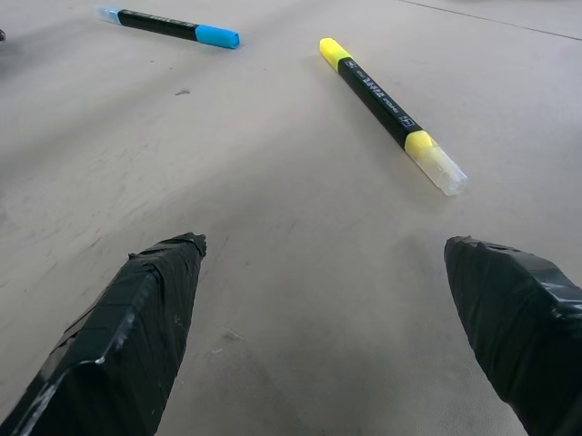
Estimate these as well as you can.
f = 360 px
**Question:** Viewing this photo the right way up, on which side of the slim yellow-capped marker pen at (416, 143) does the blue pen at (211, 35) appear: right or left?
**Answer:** left

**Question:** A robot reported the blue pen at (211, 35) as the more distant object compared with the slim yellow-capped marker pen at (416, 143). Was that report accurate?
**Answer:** yes

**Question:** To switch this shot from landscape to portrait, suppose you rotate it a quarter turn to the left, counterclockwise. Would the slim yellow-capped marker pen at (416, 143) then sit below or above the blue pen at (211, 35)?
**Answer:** above

